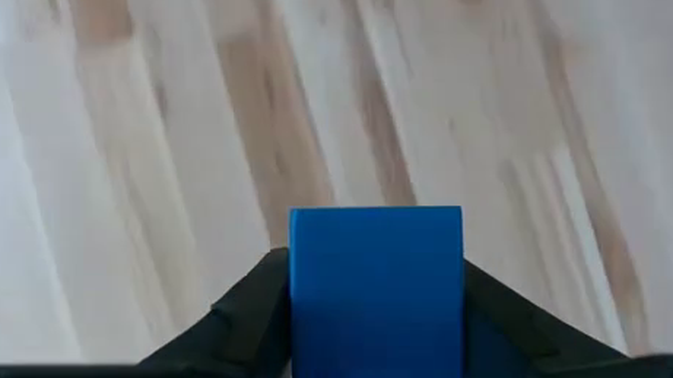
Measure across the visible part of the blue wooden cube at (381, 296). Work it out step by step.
Real size: about 3.0 cm
Endpoints: (291, 298), (463, 295)
Apparent size = sqrt((463 - 291)^2 + (298 - 295)^2) = 172 px
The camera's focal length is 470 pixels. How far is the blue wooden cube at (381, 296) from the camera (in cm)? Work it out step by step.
Depth = focal length * real size / apparent size = 470 * 3.0 / 172 = 8.2 cm
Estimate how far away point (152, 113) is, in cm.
28.6
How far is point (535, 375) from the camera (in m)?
0.061
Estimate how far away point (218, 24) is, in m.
0.281
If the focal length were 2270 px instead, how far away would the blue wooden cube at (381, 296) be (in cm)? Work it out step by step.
Depth = focal length * real size / apparent size = 2270 * 3.0 / 172 = 39.6 cm
